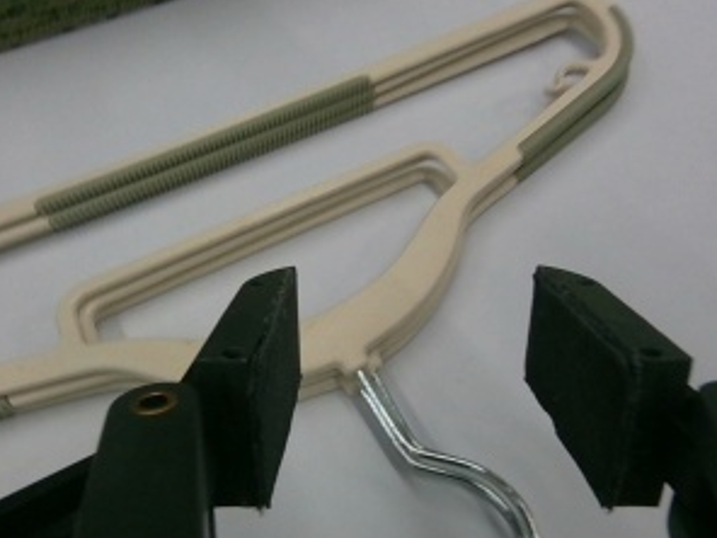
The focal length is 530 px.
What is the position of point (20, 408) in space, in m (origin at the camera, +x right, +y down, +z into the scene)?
(-0.106, 0.044, 0.165)

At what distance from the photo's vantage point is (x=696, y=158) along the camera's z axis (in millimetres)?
223

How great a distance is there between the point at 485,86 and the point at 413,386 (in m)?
0.16

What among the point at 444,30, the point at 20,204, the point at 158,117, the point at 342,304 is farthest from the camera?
the point at 444,30

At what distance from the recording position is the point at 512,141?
0.730 ft

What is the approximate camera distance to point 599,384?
0.254 ft

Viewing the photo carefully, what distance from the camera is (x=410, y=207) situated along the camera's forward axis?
0.21 metres

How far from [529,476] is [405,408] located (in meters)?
0.04

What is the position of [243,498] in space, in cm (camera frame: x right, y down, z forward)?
(-1.6, 3.2, 7.4)

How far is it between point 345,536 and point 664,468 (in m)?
0.10

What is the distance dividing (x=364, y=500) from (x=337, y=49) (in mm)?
227

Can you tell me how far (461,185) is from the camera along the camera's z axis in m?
0.21

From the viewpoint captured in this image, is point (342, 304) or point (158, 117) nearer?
point (342, 304)

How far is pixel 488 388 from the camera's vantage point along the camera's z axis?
0.17 metres

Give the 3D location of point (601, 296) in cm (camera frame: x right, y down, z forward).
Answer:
(4.1, 0.5, 8.8)

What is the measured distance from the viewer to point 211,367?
72 millimetres

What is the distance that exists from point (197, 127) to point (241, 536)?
180mm

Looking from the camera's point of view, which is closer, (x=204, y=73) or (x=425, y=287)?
(x=425, y=287)

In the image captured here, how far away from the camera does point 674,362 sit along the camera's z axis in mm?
69

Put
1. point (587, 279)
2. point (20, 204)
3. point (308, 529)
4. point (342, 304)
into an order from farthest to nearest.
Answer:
point (20, 204) → point (342, 304) → point (308, 529) → point (587, 279)

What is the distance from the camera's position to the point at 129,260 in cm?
20.2

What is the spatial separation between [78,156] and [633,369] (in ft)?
0.80

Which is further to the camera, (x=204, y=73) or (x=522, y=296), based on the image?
(x=204, y=73)
